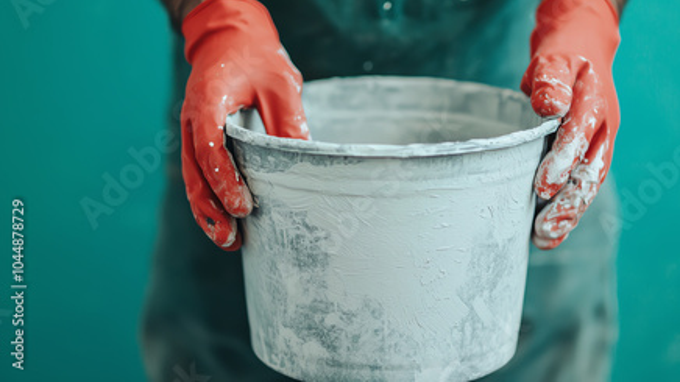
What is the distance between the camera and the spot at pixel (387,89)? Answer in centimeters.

110.3 cm

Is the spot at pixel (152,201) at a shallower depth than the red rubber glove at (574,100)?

No

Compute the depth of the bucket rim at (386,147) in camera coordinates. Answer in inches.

33.5 in

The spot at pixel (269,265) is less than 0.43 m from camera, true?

No

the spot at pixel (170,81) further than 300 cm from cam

No

